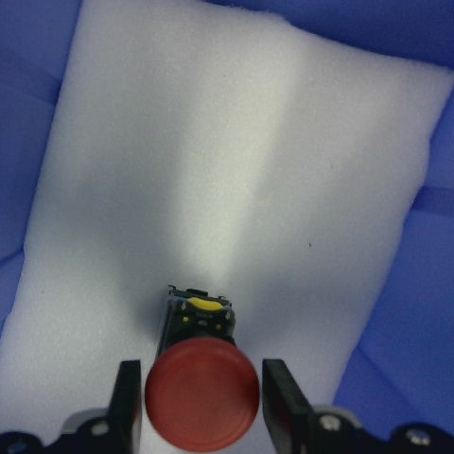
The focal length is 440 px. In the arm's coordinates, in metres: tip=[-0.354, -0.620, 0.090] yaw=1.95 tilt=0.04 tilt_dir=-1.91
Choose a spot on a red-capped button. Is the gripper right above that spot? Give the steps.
Red-capped button: pixel (202, 383)
Going straight down, the gripper lands at: (200, 385)
Gap right in the picture: about 0.000 m
Gap up in the picture: about 0.008 m
Picture right, in the arm's axes = (cos(yaw), sin(yaw)) = (cos(1.95), sin(1.95)) = (-0.370, 0.929)
Picture up, in the arm's axes = (-sin(yaw), cos(yaw)) = (-0.929, -0.370)
Move = gap right * picture right + gap up * picture up = 0.000 * (-0.370, 0.929) + 0.008 * (-0.929, -0.370) = (-0.007, -0.003) m
New position = tip + move = (-0.354, -0.620) + (-0.007, -0.003) = (-0.361, -0.623) m
Distance to move = sqrt((-0.007)^2 + (-0.003)^2) = 0.008 m
Lined up (within 0.02 m)? 0.008 < 0.02, so yes
